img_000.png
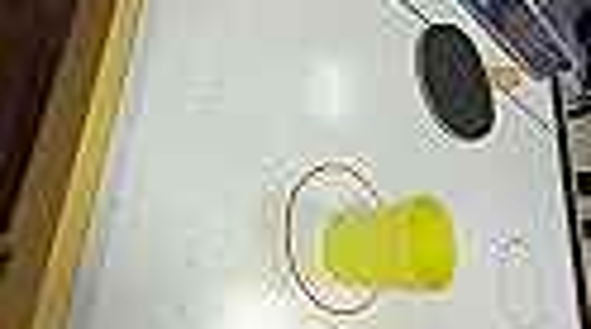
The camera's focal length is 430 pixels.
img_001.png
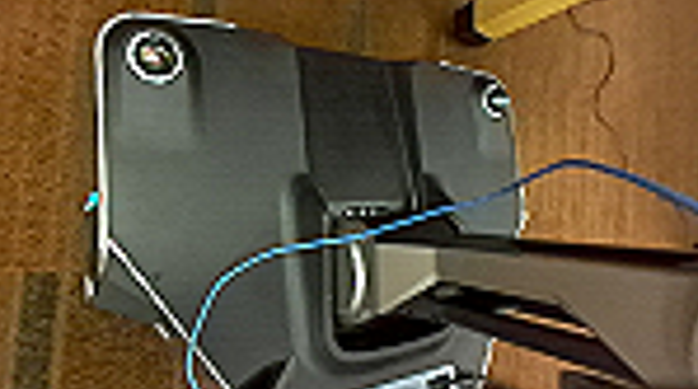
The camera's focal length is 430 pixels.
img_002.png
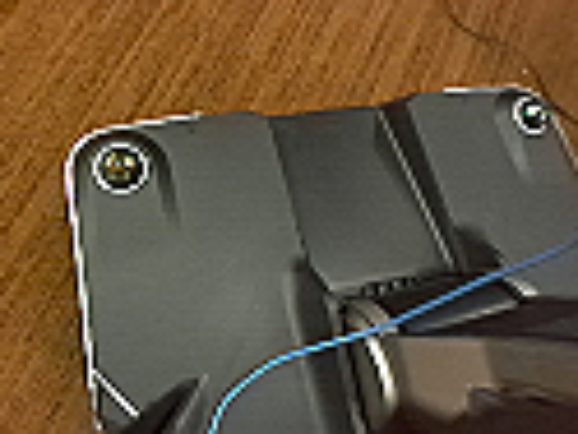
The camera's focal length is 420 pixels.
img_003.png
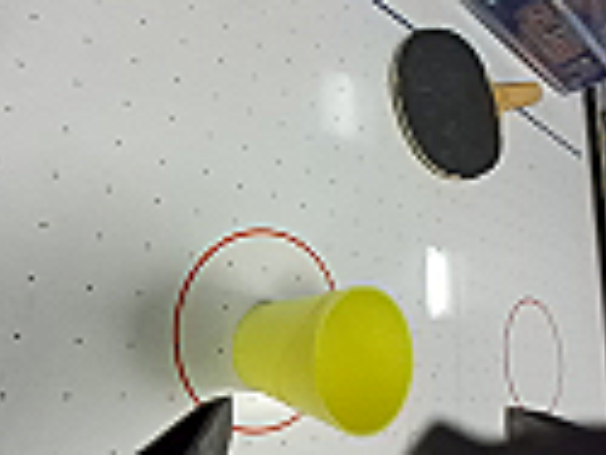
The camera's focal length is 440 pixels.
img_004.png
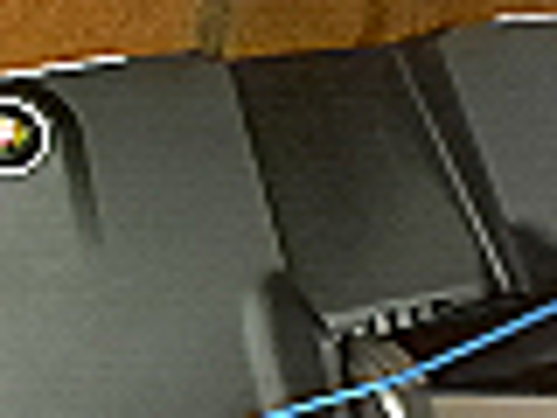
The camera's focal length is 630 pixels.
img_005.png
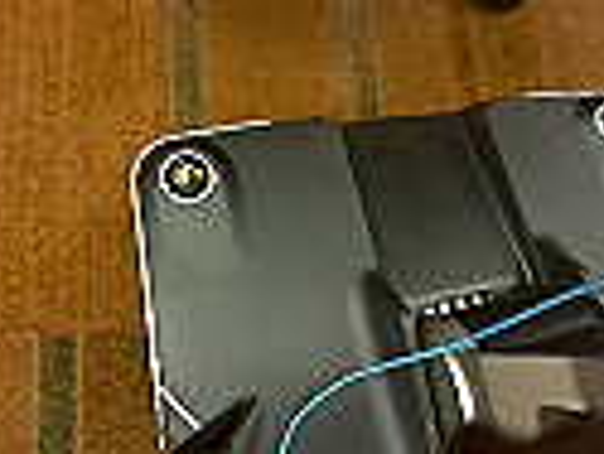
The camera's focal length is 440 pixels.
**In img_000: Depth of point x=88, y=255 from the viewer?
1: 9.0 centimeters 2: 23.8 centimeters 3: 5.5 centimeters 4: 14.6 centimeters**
2

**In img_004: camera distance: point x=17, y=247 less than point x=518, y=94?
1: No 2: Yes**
2

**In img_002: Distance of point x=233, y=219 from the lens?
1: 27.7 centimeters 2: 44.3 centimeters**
2

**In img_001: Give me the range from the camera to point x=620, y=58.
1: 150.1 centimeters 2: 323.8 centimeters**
1

